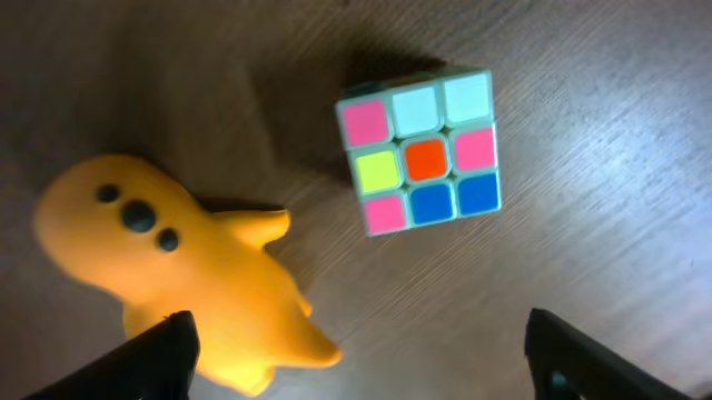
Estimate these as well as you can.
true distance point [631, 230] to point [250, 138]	0.227 m
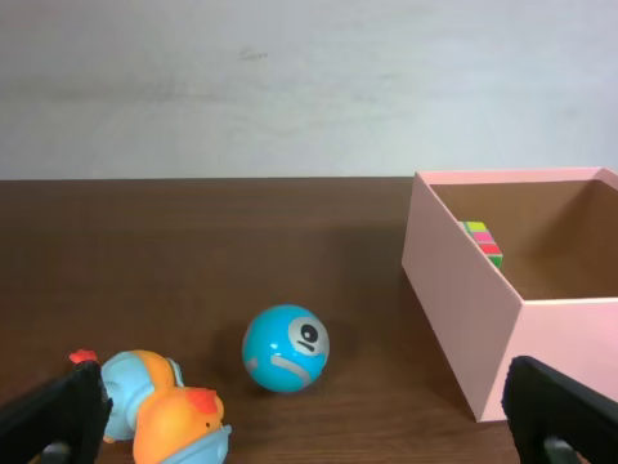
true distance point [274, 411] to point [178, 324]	0.120 m
